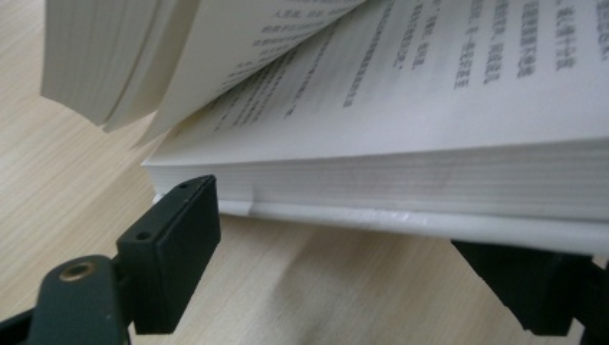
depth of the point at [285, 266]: 14.3 centimeters
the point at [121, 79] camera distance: 10.8 centimeters
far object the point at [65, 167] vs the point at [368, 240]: the point at [65, 167]
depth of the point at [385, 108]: 7.7 centimeters
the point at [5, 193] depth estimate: 18.7 centimeters
